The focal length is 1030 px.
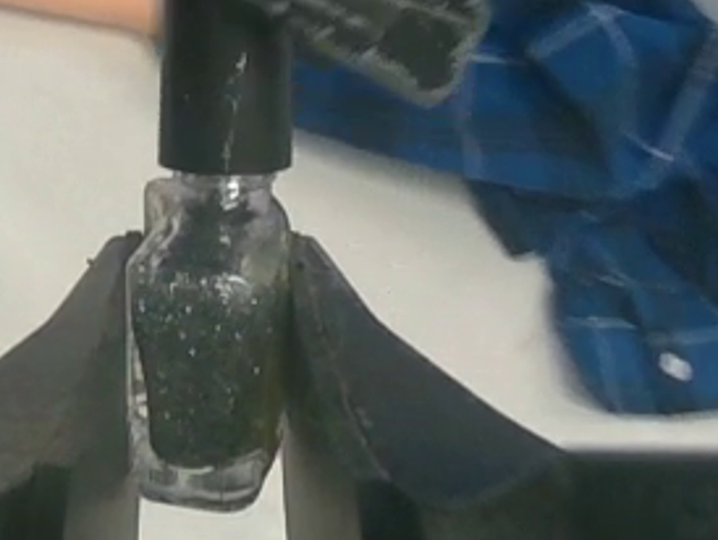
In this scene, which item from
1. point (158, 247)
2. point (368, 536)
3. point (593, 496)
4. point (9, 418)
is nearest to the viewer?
point (593, 496)

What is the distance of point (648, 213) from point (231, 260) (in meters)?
0.611

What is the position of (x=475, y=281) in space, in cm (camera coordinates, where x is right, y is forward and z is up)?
(6.8, 62.9, -0.6)

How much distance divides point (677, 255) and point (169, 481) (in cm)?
61.1

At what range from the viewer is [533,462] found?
0.244ft

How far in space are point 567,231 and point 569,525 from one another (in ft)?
2.059

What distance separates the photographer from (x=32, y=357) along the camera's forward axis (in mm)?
96

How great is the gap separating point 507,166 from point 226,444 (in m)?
0.517

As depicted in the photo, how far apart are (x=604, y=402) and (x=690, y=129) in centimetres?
16.8

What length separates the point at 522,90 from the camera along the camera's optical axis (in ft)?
2.050

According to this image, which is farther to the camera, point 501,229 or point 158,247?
point 501,229

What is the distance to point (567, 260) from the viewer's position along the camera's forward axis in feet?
2.142

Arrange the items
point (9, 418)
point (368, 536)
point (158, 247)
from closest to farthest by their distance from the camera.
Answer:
point (368, 536)
point (9, 418)
point (158, 247)

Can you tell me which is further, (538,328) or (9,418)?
(538,328)

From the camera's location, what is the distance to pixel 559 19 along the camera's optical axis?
61.0cm

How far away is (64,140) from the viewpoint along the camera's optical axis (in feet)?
1.804

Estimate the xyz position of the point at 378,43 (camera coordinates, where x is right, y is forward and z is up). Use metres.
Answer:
(0.002, 0.112, 0.025)

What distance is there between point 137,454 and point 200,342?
0.017 metres

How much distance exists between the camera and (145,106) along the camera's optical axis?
583 millimetres

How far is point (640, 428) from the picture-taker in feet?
2.073

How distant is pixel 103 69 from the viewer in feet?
1.908

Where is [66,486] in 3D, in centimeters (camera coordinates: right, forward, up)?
(-2.1, 7.4, -1.6)

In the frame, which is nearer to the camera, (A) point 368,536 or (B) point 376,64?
(A) point 368,536
